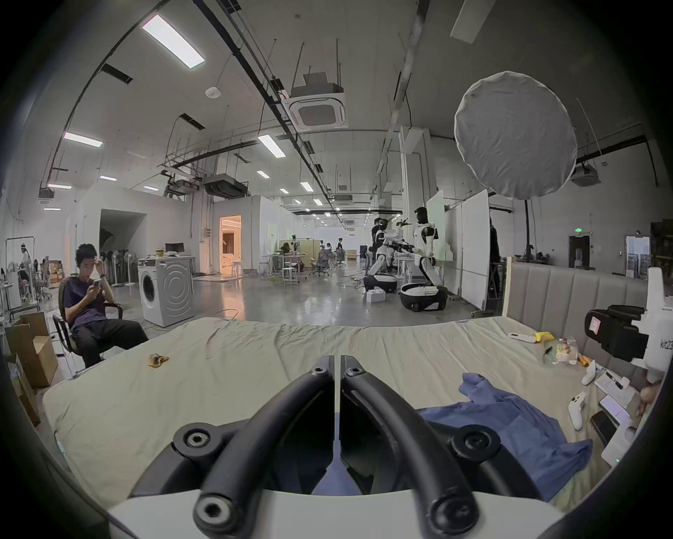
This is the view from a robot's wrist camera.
- Which has the lower depth value, pixel (178, 304) or pixel (210, 279)? Return JSON.
- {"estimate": "pixel (178, 304)"}
- How far is pixel (199, 151) from me, looking through this camera (feet)? Return JSON.
- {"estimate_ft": 16.0}
- Measure how far pixel (178, 304) and pixel (362, 317) are from each other. Use feet. Return JSON.
- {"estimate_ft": 8.0}
- What's the camera's distance to pixel (415, 260) (feet)? Return JSON.
- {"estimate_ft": 9.3}
- How far off is pixel (362, 317) from whoever took this picture (feet)? Return JSON.
- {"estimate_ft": 8.7}
- depth from camera for pixel (203, 150)
Use feet. Return JSON.
- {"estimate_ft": 15.9}
- How much is the distance from pixel (415, 260) to pixel (255, 303) (feet)? Return JSON.
- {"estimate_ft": 9.2}
- How far into the scene is pixel (255, 303), counting from the camera (feet)? Return JSON.
- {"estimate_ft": 11.1}
